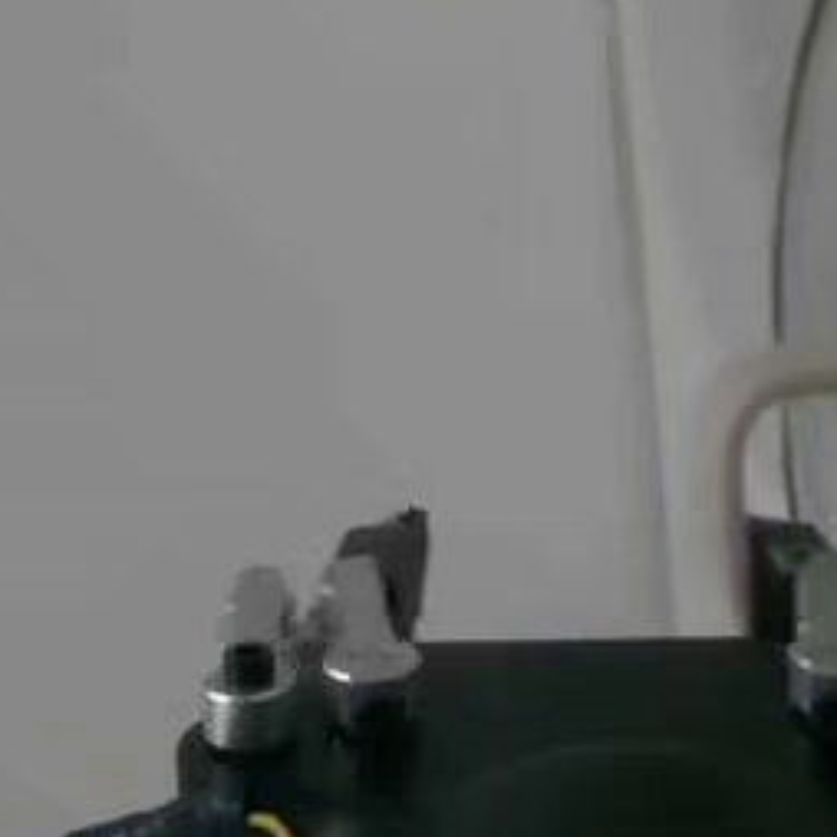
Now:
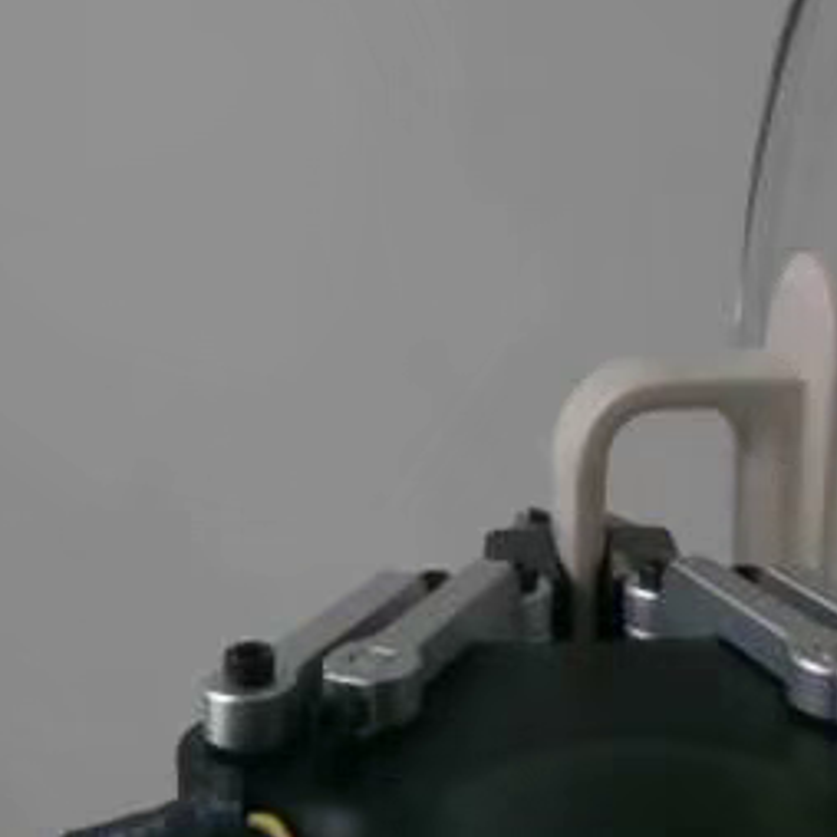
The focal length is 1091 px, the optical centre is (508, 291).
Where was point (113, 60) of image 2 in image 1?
out of view
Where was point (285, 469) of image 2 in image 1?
out of view
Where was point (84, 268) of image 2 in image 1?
out of view
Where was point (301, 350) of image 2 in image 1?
out of view
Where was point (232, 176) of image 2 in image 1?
out of view
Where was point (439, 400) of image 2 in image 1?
out of view
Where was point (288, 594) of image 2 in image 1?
out of view
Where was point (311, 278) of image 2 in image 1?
out of view
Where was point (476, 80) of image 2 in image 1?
out of view
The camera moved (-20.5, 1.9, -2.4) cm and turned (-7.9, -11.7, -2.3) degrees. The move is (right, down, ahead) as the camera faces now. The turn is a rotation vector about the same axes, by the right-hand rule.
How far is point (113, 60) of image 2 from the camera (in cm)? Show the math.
Same point in image 1: out of view, so can't triangulate
Depth by eye ≈ 60.2 cm
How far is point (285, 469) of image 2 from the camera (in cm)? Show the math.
Same point in image 1: out of view, so can't triangulate
Depth by eye ≈ 66.2 cm
